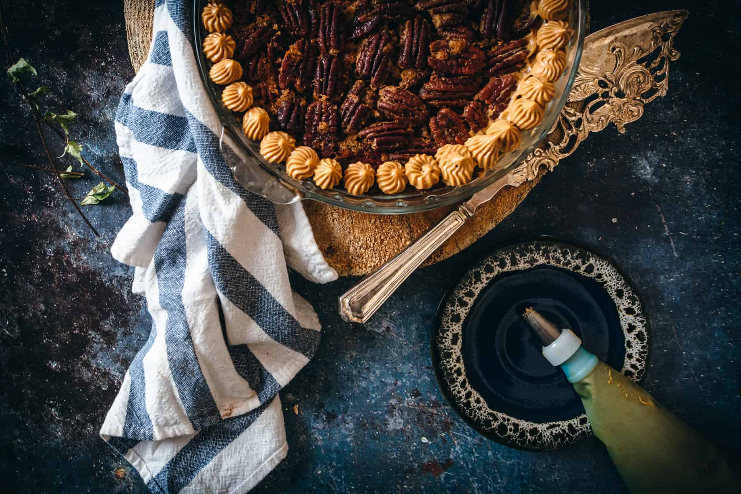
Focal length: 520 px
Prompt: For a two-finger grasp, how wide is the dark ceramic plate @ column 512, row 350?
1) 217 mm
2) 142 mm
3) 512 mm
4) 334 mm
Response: 2

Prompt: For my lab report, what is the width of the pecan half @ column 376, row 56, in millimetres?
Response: 20 mm

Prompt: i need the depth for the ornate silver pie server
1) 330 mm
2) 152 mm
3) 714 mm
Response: 1

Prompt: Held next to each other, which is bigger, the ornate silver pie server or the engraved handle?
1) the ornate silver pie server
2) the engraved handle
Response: 1

